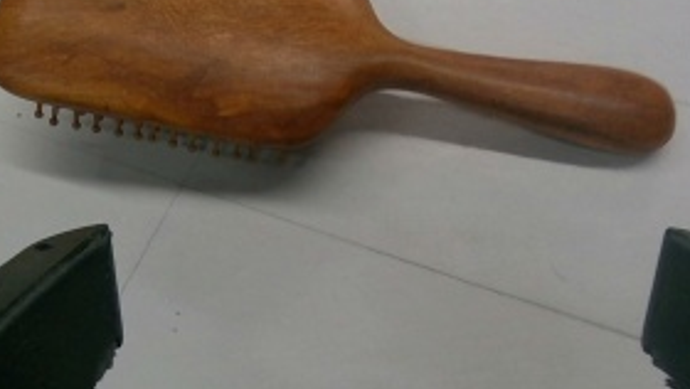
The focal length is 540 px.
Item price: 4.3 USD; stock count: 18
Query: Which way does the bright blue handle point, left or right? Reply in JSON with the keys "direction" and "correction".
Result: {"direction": "right", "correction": "The handle is brown, not bright blue."}
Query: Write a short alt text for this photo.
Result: Wooden hairbrush on a pale surface, seen between two dark gripper fingers.
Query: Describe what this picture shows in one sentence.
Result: A brown wooden paddle hairbrush lies bristles down on a pale surface marked with thin lines, with two dark gripper fingers at the lower left and right edges.
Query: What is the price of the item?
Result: 4.3 USD
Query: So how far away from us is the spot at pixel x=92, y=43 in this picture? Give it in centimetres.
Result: The depth of the spot at pixel x=92, y=43 is 17.7cm.
